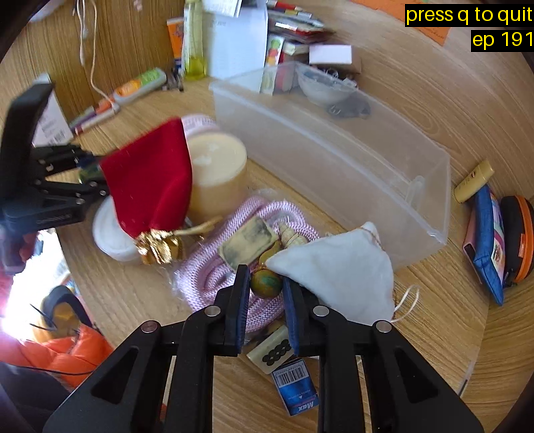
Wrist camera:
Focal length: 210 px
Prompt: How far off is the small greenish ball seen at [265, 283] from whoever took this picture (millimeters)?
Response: 111 mm

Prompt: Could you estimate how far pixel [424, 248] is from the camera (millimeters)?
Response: 126 mm

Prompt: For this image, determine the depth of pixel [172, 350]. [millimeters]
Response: 64 mm

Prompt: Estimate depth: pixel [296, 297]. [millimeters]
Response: 89 mm

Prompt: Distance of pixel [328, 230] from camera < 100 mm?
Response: no

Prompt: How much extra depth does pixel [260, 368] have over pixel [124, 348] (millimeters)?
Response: 62 mm

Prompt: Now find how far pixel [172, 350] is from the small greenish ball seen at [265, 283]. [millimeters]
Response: 62 mm

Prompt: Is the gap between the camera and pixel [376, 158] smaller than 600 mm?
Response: yes

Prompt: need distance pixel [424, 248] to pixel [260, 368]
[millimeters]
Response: 151 mm

